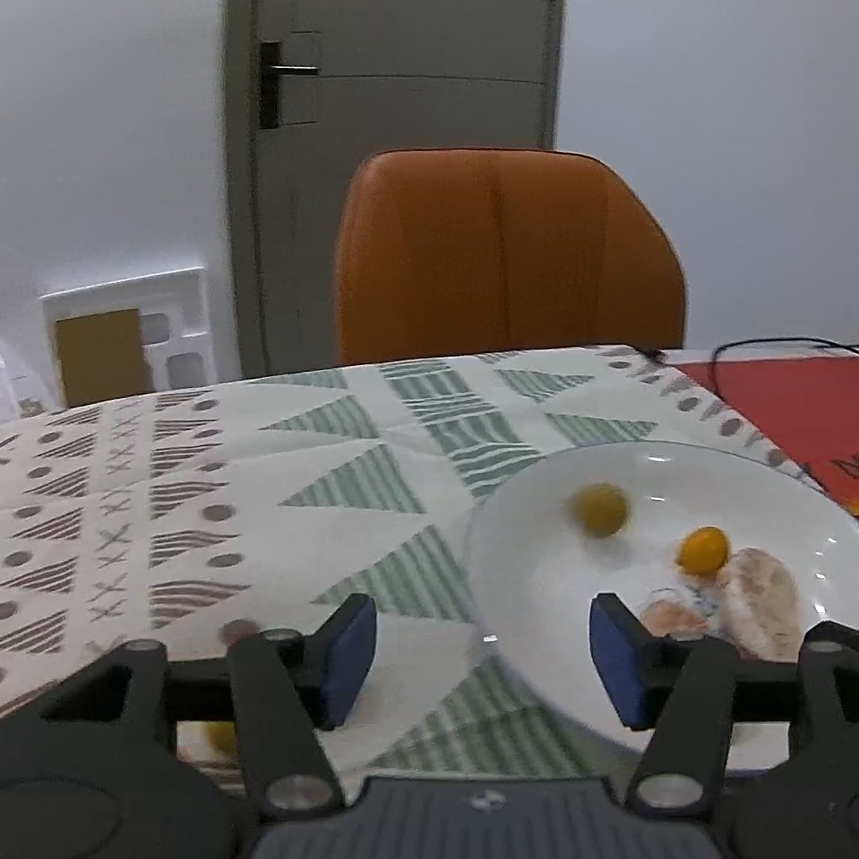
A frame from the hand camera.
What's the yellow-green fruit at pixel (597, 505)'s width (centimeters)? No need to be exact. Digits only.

3

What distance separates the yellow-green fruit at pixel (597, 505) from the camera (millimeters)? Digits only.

312

